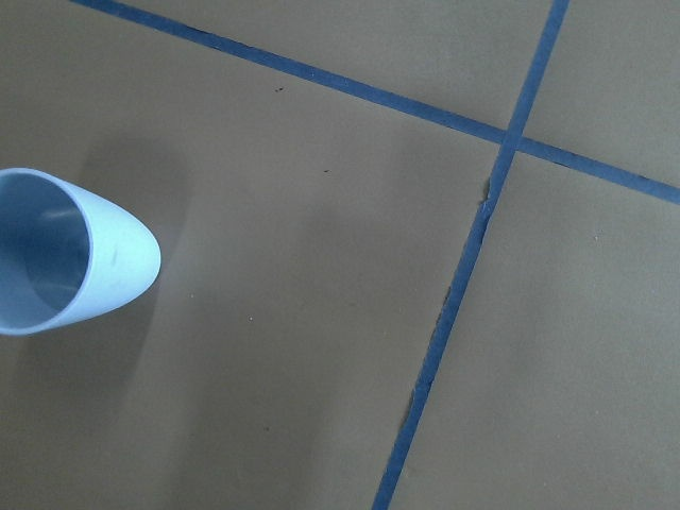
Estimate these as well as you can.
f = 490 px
What's the depth of pixel <481, 204> in this frame?
A: 3.9 cm
B: 7.8 cm
C: 15.9 cm
D: 32.2 cm
D
Depth to pixel <130, 187>, please.
A: 150.9 cm
B: 71.3 cm
C: 33.6 cm
D: 319.7 cm
C
Depth reading at pixel <343, 341>?
A: 15.1 cm
B: 3.3 cm
C: 7.1 cm
D: 32.3 cm
D
Can you tell how far pixel <409, 379> is from the camera?
A: 32.0 cm
B: 50.3 cm
C: 79.1 cm
D: 20.3 cm
A
Please verify whether the lens is less than 64 cm from pixel <619, 288>.
A: Yes
B: No
A
